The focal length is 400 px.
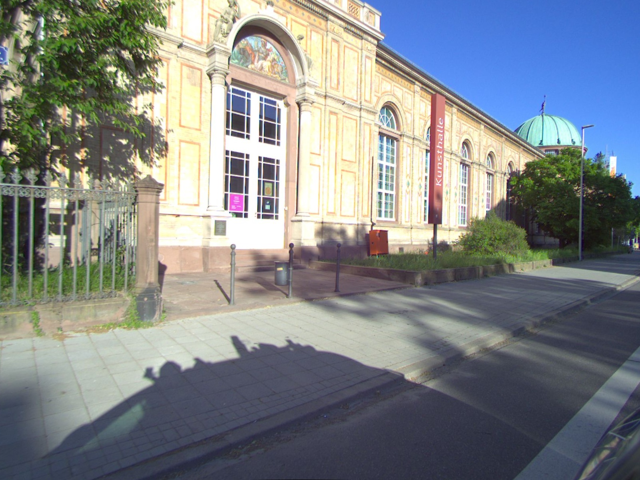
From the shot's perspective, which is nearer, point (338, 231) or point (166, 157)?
point (166, 157)

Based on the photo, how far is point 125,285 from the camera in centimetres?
574

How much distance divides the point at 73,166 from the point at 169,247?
9.95ft

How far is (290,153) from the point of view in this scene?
14.2 metres

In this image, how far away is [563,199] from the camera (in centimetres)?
3040

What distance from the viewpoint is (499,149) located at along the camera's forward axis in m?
32.0

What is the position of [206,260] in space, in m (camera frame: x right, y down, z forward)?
(-3.29, 0.58, 11.36)

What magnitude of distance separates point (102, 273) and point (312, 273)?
708 centimetres

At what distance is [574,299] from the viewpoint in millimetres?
9793

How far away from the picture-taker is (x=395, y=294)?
29.6 feet

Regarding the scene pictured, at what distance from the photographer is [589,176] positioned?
107 ft

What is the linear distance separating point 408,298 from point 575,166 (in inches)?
1220

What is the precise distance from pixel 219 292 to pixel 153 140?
516cm

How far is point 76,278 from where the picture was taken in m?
5.25

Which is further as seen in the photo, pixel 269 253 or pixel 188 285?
pixel 269 253

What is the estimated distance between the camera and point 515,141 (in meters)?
35.1

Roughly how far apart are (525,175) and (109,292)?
35458mm

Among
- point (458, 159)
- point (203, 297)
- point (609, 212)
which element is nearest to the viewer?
point (203, 297)

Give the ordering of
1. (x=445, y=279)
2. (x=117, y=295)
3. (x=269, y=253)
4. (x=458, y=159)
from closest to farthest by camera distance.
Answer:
(x=117, y=295), (x=445, y=279), (x=269, y=253), (x=458, y=159)

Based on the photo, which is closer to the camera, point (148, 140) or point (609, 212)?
point (148, 140)

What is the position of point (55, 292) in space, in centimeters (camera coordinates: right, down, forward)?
(-377, 73, 550)

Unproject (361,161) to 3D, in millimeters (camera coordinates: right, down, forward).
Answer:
(1747, -3169, 16824)

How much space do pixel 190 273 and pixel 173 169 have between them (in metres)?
2.90
